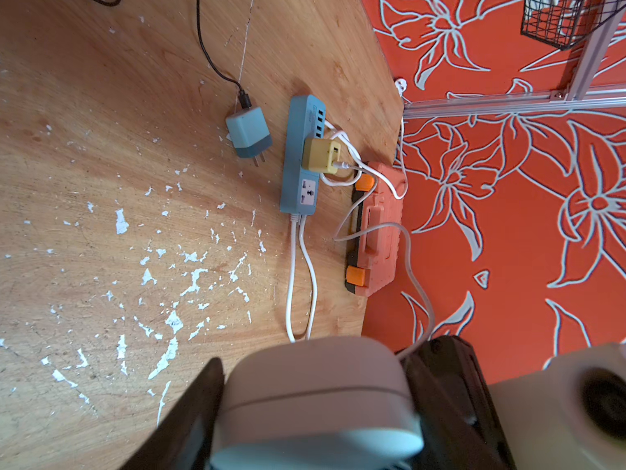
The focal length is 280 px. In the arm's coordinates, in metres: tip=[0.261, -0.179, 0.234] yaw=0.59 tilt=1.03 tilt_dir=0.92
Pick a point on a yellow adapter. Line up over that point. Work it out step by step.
Yellow adapter: at (320, 150)
Going straight down, the gripper lands at: (70, 256)
Error right in the picture ~ 0.253 m
Error up in the picture ~ 0.078 m
Picture right, in the arm's axes = (cos(yaw), sin(yaw)) = (cos(0.59), sin(0.59)) = (0.831, 0.556)
Picture up, in the arm's axes = (-sin(yaw), cos(yaw)) = (-0.556, 0.831)
Move = error right * picture right + error up * picture up = 0.253 * (0.831, 0.556) + 0.078 * (-0.556, 0.831) = (0.167, 0.205) m
Goal = tip + move = (0.261, -0.179) + (0.167, 0.205) = (0.428, 0.026) m
Length of the move = sqrt(0.167**2 + 0.205**2) = 0.264 m
Already lined up (within 0.02 m)? 0.264 >= 0.02, so no
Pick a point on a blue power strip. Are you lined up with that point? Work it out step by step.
Blue power strip: at (306, 108)
Going straight down, the gripper lands at: (70, 256)
Error right in the picture ~ 0.267 m
Error up in the picture ~ 0.132 m
Picture right, in the arm's axes = (cos(yaw), sin(yaw)) = (cos(0.59), sin(0.59)) = (0.831, 0.556)
Picture up, in the arm's axes = (-sin(yaw), cos(yaw)) = (-0.556, 0.831)
Move = error right * picture right + error up * picture up = 0.267 * (0.831, 0.556) + 0.132 * (-0.556, 0.831) = (0.148, 0.258) m
Goal = tip + move = (0.261, -0.179) + (0.148, 0.258) = (0.409, 0.079) m
Length of the move = sqrt(0.148**2 + 0.258**2) = 0.297 m
Lined up (within 0.02 m)? 0.297 >= 0.02, so no
